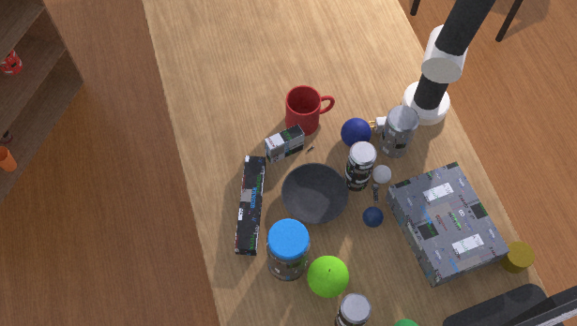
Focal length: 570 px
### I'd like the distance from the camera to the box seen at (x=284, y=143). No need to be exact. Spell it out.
four feet

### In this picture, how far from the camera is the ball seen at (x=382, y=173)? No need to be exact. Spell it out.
four feet

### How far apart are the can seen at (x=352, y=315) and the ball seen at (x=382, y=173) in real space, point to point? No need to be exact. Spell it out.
one foot

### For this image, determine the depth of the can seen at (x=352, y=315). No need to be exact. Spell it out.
three feet

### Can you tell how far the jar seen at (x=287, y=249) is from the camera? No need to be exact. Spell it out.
three feet

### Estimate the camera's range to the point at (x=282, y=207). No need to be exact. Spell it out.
four feet

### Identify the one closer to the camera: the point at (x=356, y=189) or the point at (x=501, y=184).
the point at (x=356, y=189)

